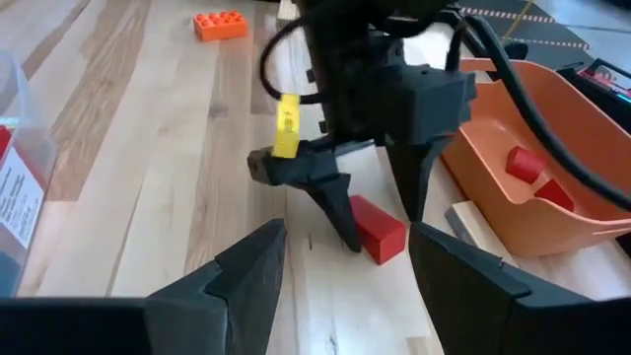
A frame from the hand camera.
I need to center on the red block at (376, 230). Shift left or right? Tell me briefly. Right, judging by the image.
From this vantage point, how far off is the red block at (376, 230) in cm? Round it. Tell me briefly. About 25 cm.
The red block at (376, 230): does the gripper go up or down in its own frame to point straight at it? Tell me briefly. It's down.
